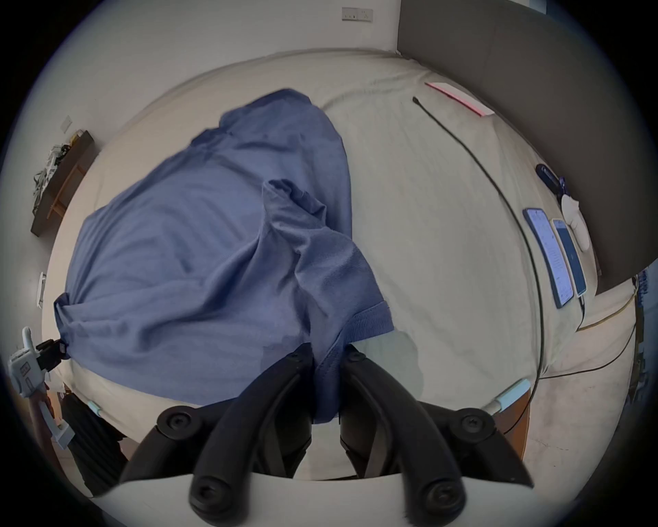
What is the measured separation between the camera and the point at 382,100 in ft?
0.972

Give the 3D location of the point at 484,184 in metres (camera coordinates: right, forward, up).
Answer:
(0.225, 0.206, 0.116)

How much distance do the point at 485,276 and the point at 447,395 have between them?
0.406 feet

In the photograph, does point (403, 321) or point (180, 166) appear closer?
point (403, 321)

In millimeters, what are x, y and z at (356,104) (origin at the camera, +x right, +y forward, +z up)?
(52, 283, 300)

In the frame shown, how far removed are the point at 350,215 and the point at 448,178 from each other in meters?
0.150

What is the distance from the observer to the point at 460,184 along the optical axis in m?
0.204

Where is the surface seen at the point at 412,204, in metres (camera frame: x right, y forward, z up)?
(0.089, 0.191, 0.064)

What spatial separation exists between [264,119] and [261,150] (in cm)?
8.3

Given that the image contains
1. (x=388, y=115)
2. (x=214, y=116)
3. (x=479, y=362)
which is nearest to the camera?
(x=479, y=362)

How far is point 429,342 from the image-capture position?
145mm

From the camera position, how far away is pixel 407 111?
0.279 metres

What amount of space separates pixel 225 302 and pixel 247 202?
0.110 metres

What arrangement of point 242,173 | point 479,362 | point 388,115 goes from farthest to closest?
point 388,115
point 242,173
point 479,362

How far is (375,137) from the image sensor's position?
23.8 centimetres

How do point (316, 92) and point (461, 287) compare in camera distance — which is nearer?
point (461, 287)

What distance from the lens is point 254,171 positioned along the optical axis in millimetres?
212

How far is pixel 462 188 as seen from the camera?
202mm

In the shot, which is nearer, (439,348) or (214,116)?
(439,348)

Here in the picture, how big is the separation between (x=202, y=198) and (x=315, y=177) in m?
0.149

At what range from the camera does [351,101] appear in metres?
0.288

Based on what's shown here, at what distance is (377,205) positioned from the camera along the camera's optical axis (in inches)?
7.52

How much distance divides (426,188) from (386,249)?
10.2 centimetres
